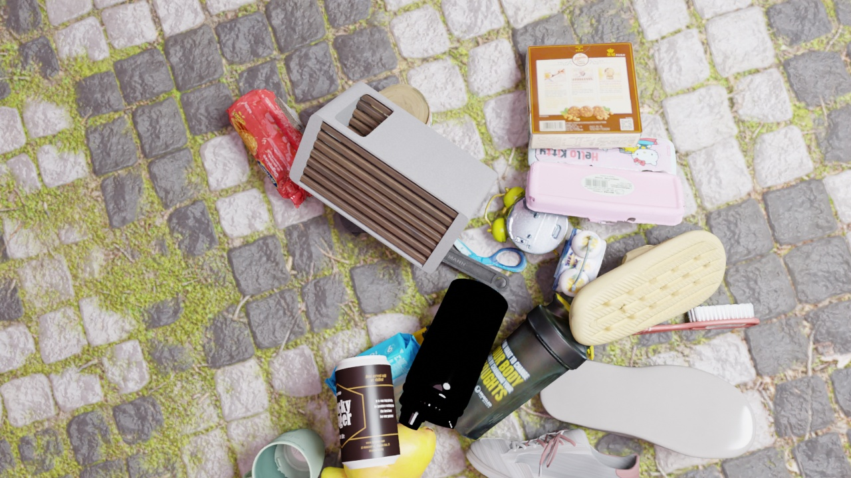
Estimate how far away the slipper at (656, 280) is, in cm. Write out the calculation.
Edges: (569, 319), (726, 254)
Real size parallel to the image plane ≈ 22.2 cm
Size in the image = √((726 − 569)² + (319 − 254)²) = 170 px
Focal length ≈ 610 px
Distance from the camera = focal length × real size / size in the image = 610 × 22.2 / 170 = 79.7 cm
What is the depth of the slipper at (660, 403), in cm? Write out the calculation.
Edges: (545, 387), (751, 442)
Real size parallel to the image plane ≈ 28.8 cm
Size in the image = √((751 − 545)² + (442 − 387)²) = 213 px
Distance from the camera = focal length × real size / size in the image = 610 × 28.8 / 213 = 82.5 cm
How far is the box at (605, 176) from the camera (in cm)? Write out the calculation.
Edges: (527, 178), (681, 185)
Real size parallel to the image plane ≈ 20.7 cm
Size in the image = √((681 − 527)² + (185 − 178)²) = 154 px
Distance from the camera = focal length × real size / size in the image = 610 × 20.7 / 154 = 82.0 cm
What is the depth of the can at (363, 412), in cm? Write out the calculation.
Edges: (361, 356), (372, 467)
Real size parallel to the image plane ≈ 13.8 cm
Size in the image = √((372 − 361)² + (467 − 356)²) = 112 px
Distance from the camera = focal length × real size / size in the image = 610 × 13.8 / 112 = 75.2 cm
